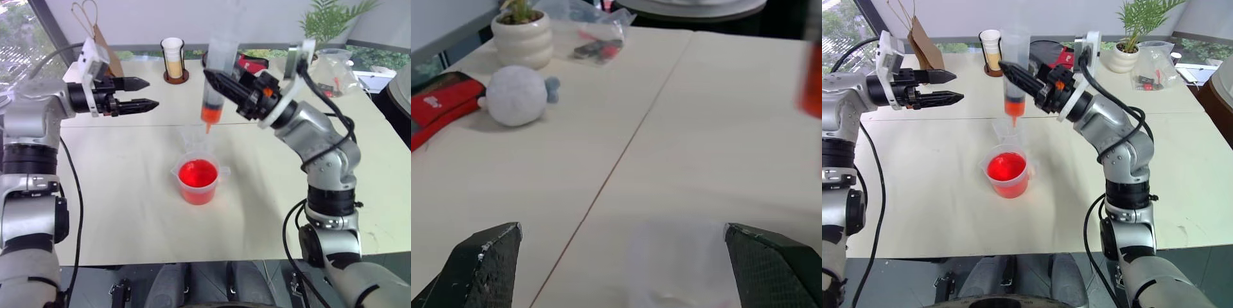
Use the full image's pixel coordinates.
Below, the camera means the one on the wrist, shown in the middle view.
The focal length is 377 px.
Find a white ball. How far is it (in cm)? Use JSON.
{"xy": [514, 95], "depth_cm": 46.3}
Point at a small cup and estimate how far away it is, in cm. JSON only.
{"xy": [675, 293], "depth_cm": 29.8}
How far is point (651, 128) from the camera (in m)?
0.477
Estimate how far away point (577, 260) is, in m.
0.329
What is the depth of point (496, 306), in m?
0.079
